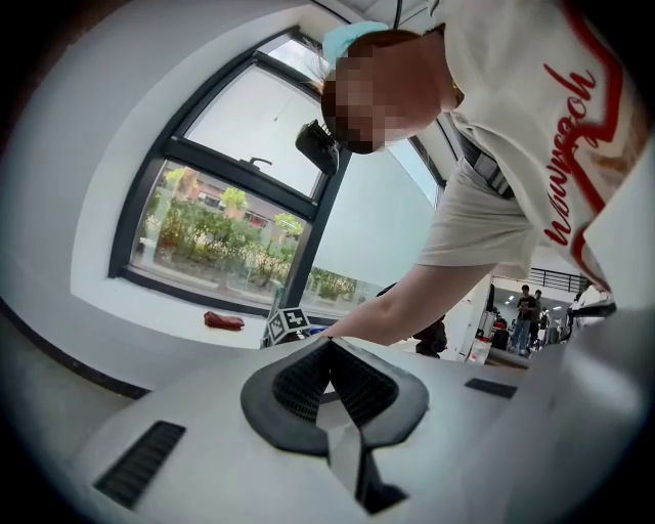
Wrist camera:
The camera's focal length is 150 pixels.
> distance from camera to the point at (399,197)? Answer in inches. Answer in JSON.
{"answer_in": 54.3}
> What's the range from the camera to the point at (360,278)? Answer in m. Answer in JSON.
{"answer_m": 1.219}
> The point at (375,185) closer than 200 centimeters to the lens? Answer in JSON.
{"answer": true}
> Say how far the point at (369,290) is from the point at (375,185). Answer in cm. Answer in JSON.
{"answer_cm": 89.1}
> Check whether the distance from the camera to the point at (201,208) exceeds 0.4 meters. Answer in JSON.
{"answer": true}
